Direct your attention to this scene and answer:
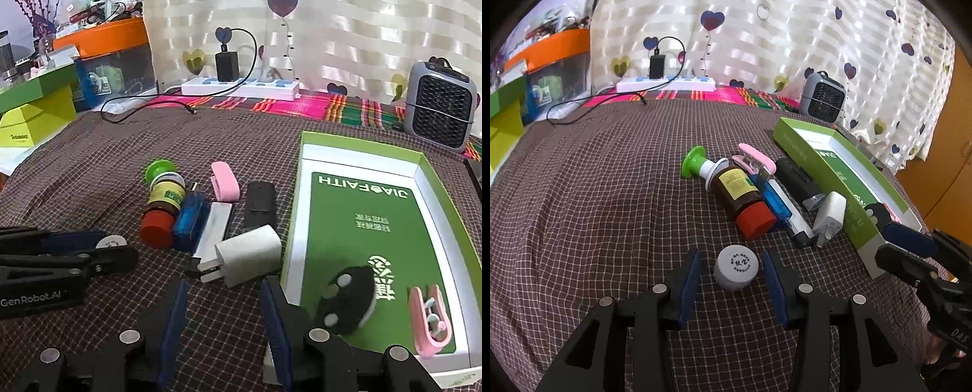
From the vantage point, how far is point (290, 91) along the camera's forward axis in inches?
19.71

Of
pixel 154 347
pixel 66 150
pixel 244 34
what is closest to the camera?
pixel 154 347

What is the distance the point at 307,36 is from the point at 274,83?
0.444 feet

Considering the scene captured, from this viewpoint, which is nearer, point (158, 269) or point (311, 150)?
point (158, 269)

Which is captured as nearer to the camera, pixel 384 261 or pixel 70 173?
pixel 384 261

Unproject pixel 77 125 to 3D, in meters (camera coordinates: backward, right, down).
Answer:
(-0.491, -0.344, -0.157)

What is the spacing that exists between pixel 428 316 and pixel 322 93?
0.530 m

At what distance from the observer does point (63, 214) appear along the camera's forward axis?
0.832 ft

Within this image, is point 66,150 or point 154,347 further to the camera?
point 66,150

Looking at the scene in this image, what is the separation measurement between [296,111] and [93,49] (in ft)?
1.641

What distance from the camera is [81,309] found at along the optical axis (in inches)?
6.24

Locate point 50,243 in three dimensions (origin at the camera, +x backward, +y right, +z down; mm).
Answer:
(-170, -147, 35)

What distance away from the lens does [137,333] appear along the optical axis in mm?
73

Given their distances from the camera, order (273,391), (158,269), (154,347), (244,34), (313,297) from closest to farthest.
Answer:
(154,347) < (273,391) < (313,297) < (158,269) < (244,34)

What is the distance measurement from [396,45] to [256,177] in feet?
1.435

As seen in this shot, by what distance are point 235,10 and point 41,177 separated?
0.537 m

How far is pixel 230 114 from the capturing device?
44.4cm

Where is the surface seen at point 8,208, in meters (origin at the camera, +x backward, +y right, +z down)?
(-0.269, -0.316, 0.010)

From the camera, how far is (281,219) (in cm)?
23.2

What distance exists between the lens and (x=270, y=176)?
0.289 meters

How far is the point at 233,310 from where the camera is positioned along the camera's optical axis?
6.49 inches

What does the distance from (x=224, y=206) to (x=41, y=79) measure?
1.539 feet

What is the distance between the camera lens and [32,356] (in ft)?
0.405
